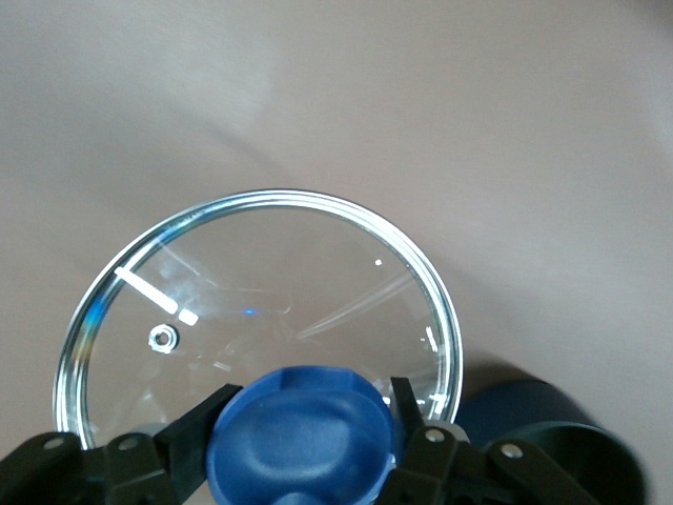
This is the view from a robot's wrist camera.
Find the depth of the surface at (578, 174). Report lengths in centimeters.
The estimated depth of the surface at (578, 174) from the camera is 37.9 cm.
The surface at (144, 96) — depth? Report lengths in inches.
From the lens, the surface at (144, 96) is about 14.2 in away.
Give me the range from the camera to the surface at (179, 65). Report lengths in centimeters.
From where the picture was taken, the surface at (179, 65) is about 35.6 cm away.
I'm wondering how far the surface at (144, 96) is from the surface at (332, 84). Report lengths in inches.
The distance of the surface at (332, 84) from the surface at (144, 96) is about 6.6 in.
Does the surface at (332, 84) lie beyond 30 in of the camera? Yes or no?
No.
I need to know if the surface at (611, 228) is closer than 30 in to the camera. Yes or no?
Yes.
